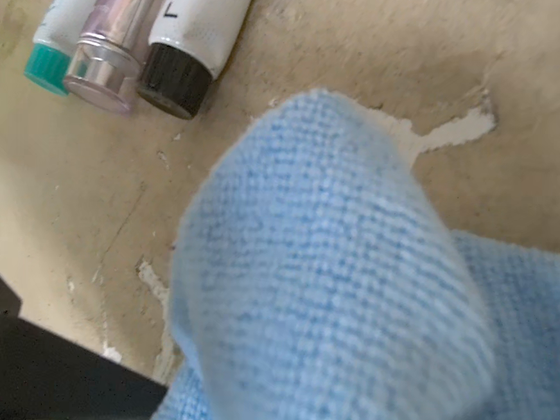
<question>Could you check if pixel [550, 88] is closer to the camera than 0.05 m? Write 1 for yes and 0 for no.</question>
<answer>0</answer>
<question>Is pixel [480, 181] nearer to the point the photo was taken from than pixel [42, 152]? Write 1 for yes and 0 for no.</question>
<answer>1</answer>
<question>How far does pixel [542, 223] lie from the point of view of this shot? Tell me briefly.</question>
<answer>Maybe 0.106 m.</answer>
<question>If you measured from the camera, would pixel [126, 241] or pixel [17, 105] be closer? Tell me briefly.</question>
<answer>Pixel [126, 241] is nearer the lens.</answer>
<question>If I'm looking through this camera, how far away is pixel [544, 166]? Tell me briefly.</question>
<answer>Looks like 0.108 m.</answer>
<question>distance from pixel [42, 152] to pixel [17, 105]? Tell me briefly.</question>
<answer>About 0.079 m, straight-line.</answer>
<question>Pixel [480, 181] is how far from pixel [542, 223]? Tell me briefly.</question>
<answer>~0.018 m</answer>
